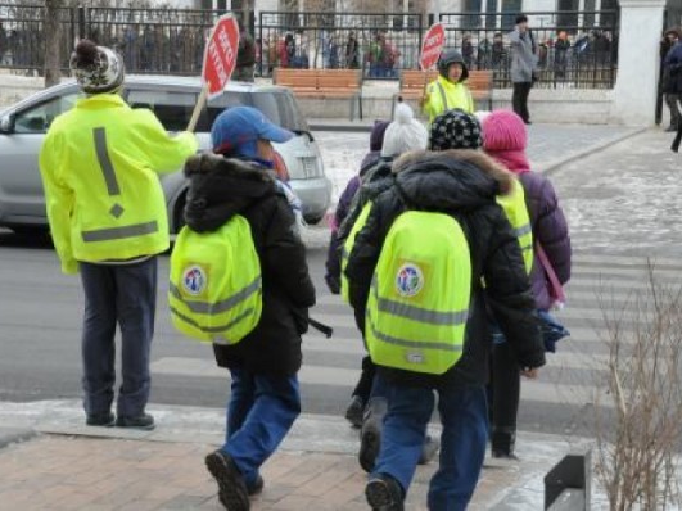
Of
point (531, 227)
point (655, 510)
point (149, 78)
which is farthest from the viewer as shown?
point (149, 78)

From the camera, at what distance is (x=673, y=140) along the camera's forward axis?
79.7ft

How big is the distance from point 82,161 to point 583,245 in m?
8.93

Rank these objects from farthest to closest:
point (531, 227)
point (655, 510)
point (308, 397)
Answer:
point (308, 397)
point (531, 227)
point (655, 510)

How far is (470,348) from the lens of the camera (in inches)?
198

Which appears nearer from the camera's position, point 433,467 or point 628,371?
point 628,371

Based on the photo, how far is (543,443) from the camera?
275 inches

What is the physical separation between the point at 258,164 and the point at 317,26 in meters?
25.6

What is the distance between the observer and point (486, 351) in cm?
508

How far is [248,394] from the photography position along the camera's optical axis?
5882mm

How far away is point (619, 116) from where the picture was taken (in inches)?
1119

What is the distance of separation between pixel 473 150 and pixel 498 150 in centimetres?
136

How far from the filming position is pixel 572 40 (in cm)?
2929

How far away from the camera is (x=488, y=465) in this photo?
6.31m

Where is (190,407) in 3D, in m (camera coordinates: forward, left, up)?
(7.76, 0.86, -0.87)

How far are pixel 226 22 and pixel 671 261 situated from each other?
522 centimetres

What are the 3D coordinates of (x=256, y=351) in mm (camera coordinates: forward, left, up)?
(5632, 353, -399)

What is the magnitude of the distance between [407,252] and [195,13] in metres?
26.8

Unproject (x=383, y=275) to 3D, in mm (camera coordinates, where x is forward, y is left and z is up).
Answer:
(4914, -154, -72)

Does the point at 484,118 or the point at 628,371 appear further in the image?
the point at 484,118

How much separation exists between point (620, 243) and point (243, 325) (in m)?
10.1

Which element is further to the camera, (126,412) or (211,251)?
(126,412)

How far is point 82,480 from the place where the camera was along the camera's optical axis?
19.5 feet
